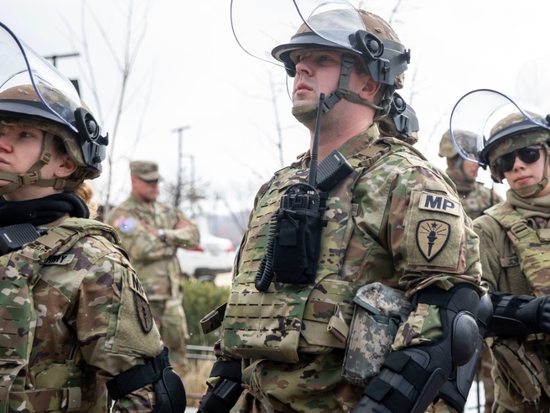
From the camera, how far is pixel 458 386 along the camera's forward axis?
127 inches

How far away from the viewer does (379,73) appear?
129 inches

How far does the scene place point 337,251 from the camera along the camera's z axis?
301 cm

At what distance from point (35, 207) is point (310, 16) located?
125 cm

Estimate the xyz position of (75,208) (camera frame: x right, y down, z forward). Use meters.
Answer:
(-0.77, 0.01, 3.35)

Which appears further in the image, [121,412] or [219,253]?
[219,253]

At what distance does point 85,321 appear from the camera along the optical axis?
297 cm

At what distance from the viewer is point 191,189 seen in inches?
1230

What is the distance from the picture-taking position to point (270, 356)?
297 centimetres

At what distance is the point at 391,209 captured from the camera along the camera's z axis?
3.02 metres

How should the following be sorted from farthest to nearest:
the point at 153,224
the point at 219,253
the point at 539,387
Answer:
the point at 219,253 > the point at 153,224 > the point at 539,387

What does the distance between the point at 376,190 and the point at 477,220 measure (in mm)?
1744

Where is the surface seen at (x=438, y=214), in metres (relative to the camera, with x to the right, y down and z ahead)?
(0.56, 0.03, 2.89)

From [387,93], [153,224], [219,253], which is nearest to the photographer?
[387,93]

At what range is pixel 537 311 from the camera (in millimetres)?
3896

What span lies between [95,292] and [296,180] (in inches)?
35.3

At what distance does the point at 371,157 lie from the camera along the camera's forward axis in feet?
10.6

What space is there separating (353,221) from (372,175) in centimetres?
20

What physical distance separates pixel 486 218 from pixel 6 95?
8.65 feet

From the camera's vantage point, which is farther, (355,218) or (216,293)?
(216,293)

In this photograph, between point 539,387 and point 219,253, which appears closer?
point 539,387

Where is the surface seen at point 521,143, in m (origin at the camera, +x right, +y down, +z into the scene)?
(1.32, -0.34, 4.54)

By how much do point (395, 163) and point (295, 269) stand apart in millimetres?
564
